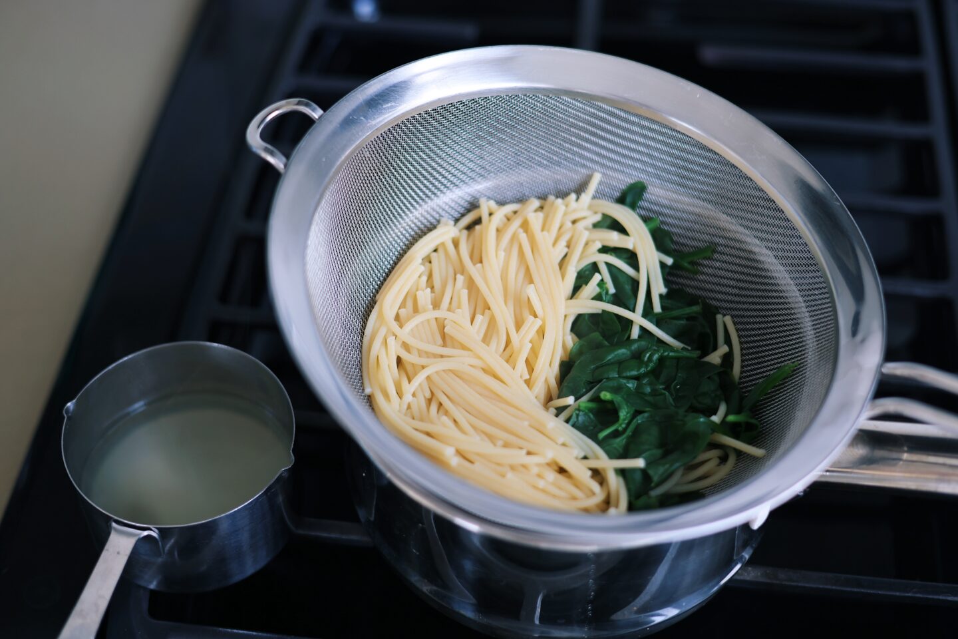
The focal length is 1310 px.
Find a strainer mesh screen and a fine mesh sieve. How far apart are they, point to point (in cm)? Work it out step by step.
Strainer mesh screen: pixel (561, 167), depth ≈ 51.4 cm
Fine mesh sieve: pixel (557, 152), depth ≈ 51.0 cm
Gap across the image ≈ 0.6 cm
Depth gap = 51.4 - 51.0 = 0.4 cm
Straight-line distance = √(gap across the image² + depth gap²) = √(0.6² + 0.4²) = 0.7 cm
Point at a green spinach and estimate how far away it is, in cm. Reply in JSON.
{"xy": [654, 371], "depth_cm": 47.8}
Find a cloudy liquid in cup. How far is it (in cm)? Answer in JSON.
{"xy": [185, 460], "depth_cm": 45.1}
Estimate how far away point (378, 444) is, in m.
0.390
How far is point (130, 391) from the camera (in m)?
0.455
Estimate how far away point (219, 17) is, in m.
0.592
